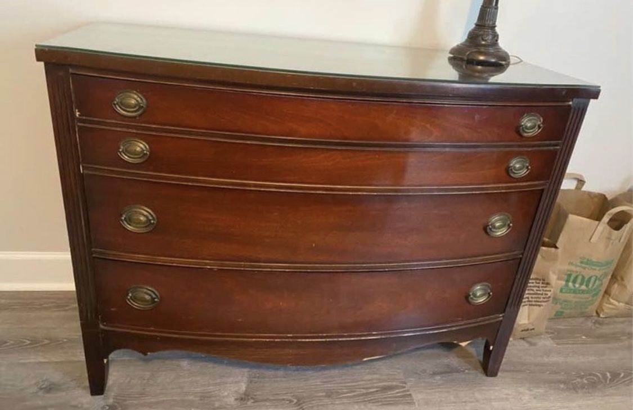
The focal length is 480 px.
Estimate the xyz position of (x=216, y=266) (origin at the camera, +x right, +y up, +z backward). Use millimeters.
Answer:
(-247, -151, -1176)

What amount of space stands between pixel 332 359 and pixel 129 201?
2.33 feet

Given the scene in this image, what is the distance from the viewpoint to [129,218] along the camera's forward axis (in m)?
1.11

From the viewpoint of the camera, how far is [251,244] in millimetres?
1156

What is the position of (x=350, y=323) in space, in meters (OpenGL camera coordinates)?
(0.09, -0.33, -1.31)

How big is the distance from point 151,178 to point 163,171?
3cm

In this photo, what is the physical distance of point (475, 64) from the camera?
1.27 meters

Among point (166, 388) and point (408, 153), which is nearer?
point (408, 153)

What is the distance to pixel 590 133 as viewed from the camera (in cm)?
185

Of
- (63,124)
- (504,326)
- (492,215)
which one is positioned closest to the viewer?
(63,124)

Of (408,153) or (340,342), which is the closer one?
(408,153)

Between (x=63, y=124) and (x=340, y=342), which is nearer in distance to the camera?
(x=63, y=124)

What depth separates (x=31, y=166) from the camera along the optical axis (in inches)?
61.7

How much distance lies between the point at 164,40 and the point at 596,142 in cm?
164

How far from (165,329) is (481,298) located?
89 centimetres

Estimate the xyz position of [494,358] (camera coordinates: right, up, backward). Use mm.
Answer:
(579, -499, -1550)

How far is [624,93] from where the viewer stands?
1.80 metres

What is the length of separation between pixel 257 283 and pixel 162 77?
55 centimetres

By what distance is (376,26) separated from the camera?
1.53 metres

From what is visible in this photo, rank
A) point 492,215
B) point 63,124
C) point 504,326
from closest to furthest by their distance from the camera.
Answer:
1. point 63,124
2. point 492,215
3. point 504,326

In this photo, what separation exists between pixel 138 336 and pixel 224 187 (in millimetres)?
508

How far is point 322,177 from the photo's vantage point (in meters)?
1.09

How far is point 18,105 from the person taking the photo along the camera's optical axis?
4.86 ft
